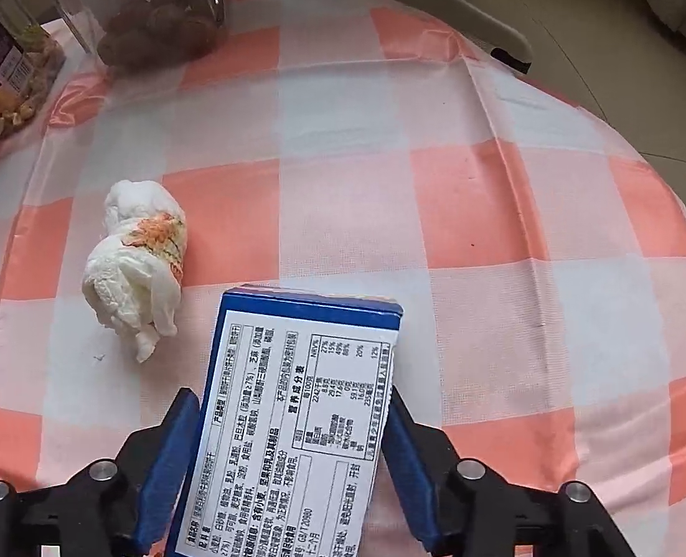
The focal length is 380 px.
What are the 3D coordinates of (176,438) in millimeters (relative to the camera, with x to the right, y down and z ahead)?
(-43, 42, 87)

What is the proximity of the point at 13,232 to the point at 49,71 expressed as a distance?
0.498ft

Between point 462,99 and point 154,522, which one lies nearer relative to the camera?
point 154,522

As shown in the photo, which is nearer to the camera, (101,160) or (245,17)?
(101,160)

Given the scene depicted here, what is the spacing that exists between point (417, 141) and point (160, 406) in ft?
0.50

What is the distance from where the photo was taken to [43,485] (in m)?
0.11

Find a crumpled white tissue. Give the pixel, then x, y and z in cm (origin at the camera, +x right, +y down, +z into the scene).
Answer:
(137, 276), at (-6.2, -0.1, 10.5)

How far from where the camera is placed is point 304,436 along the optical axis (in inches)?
3.95

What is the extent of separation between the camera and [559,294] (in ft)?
0.44

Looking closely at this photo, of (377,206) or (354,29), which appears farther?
(354,29)

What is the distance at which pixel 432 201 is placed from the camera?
0.493 feet

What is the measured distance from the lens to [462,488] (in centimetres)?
7.3

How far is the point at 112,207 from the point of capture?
4.97 inches

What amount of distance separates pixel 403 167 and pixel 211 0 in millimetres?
160

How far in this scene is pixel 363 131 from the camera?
0.538 feet

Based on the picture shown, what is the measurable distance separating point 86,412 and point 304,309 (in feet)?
0.34

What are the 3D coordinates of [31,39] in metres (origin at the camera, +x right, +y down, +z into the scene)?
(-0.224, -0.191, 0.175)

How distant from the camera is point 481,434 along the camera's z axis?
11.8cm
